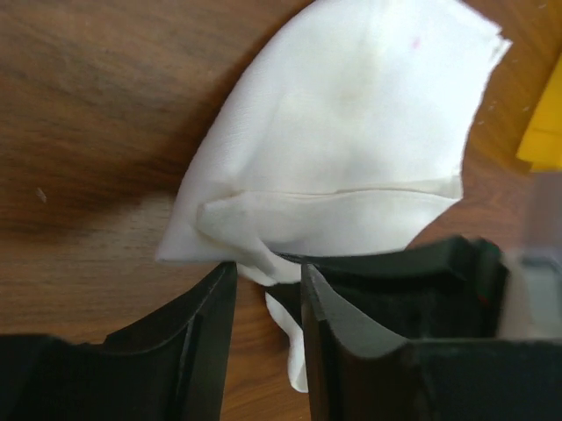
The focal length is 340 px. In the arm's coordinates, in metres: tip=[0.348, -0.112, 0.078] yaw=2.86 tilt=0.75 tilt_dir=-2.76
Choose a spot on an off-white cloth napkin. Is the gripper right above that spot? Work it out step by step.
Off-white cloth napkin: pixel (328, 155)
Where the gripper would land: (240, 247)
Offset right in the image: about 0.086 m
Offset up in the image: about 0.027 m
Image right, in the arm's axes = (cos(yaw), sin(yaw)) = (cos(2.86), sin(2.86)) = (-0.961, 0.278)
Image up, in the arm's axes = (-sin(yaw), cos(yaw)) = (-0.278, -0.961)
Move = offset right * image right + offset up * image up = 0.086 * (-0.961, 0.278) + 0.027 * (-0.278, -0.961) = (-0.090, -0.002) m
New position = tip + move = (0.348, -0.112) + (-0.090, -0.002) = (0.258, -0.114) m
Distance to move = sqrt((-0.090)^2 + (-0.002)^2) = 0.090 m
Lined up (within 0.02 m)? 0.090 >= 0.02, so no
